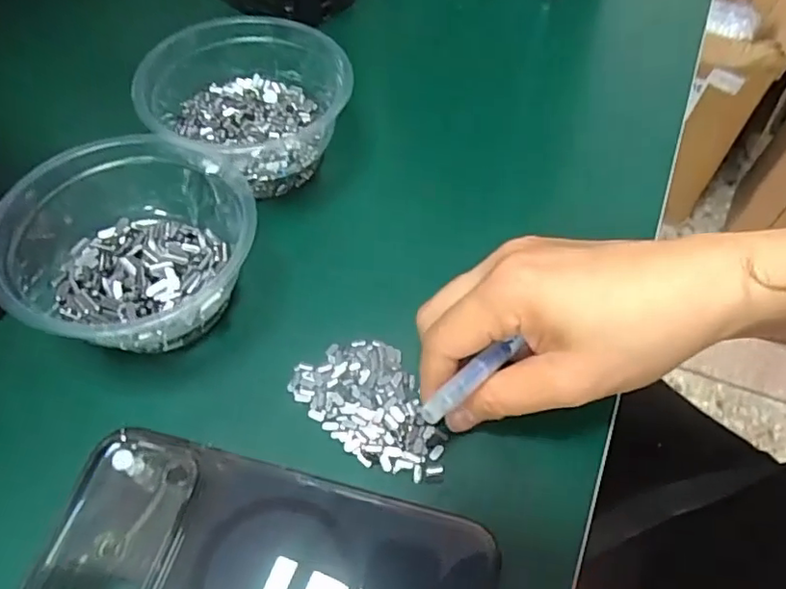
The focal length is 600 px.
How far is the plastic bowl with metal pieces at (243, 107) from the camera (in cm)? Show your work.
Edges: (146, 55), (319, 165)
Actual size ≈ 11.8 cm
Size in the image = √((319 - 146)² + (165 - 55)²) = 205 px
Distance from the camera = focal length · actual size / size in the image = 600 · 11.8 / 205 = 34.5 cm
